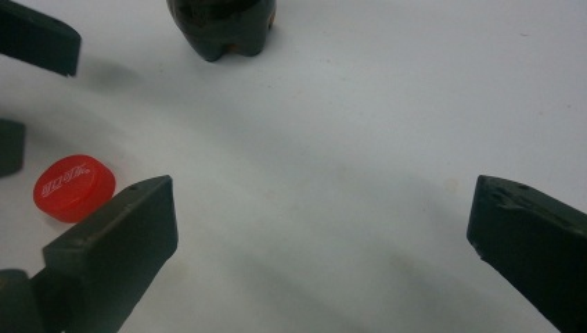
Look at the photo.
Query: Distance, point <116, 154> to the cap at pixel <72, 185>, in inches?
Result: 1.1 in.
Query: Can you tell if point <209, 175> is closer to the camera than point <230, 258>? Reply YES or NO.
Result: NO.
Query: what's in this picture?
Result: a red bottle cap and the base of a dark bottle on a plain white surface, with black gripper fingers at the edges.
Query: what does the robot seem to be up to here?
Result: it looks like it's handling a bottle and its cap, though the exact task isn't clear.
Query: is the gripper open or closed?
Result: open
